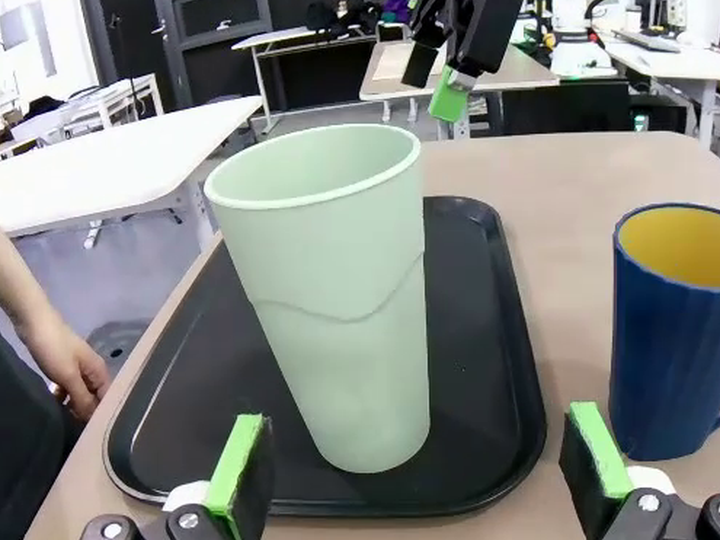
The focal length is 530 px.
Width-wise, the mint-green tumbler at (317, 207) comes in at 7.2 cm.
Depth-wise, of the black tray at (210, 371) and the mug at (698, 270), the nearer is the mug.
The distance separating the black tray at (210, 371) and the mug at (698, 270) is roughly 31.1 cm.
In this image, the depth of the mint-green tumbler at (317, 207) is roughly 16.6 cm.
